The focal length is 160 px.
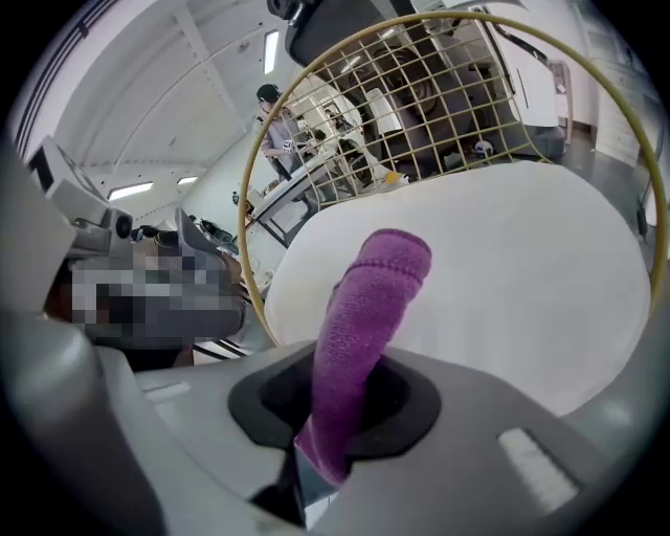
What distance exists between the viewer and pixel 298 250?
220 millimetres

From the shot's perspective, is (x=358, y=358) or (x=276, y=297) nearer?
(x=358, y=358)

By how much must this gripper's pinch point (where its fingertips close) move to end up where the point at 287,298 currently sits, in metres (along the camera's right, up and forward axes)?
(-0.049, 0.015, 0.067)

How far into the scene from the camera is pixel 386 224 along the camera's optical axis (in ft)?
0.62

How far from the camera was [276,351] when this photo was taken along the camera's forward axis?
0.258 ft

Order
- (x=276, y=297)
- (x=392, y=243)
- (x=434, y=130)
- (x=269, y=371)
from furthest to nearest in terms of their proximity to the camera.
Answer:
(x=434, y=130) → (x=276, y=297) → (x=392, y=243) → (x=269, y=371)

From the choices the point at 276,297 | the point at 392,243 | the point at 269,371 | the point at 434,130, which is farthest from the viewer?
the point at 434,130

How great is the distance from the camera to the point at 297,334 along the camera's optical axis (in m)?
0.14

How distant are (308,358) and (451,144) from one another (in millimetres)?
620

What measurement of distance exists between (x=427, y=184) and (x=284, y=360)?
270mm

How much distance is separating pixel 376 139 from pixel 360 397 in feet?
2.35

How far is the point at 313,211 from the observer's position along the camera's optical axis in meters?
1.28

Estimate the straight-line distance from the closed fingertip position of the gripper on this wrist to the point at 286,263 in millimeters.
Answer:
136

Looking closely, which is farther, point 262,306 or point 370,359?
point 262,306

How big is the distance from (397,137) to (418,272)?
0.61 metres

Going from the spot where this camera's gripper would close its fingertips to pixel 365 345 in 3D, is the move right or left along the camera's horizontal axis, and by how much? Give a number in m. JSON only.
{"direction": "right", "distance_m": 0.020}

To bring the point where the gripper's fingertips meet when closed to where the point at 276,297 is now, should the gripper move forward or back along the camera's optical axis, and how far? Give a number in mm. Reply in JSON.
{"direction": "forward", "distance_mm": 74}

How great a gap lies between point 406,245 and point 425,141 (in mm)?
537

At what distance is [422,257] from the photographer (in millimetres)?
78

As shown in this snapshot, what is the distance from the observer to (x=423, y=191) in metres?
0.20

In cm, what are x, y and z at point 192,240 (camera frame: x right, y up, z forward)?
(-63.6, 11.3, 54.8)

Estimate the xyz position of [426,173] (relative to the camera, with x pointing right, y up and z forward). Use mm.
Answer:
(339, 351, 502)

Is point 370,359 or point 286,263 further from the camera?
point 286,263

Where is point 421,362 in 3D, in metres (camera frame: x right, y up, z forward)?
(0.040, -0.046, 0.063)

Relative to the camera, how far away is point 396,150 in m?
0.49

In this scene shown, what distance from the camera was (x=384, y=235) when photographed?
0.279 ft

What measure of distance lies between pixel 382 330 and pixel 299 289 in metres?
0.12
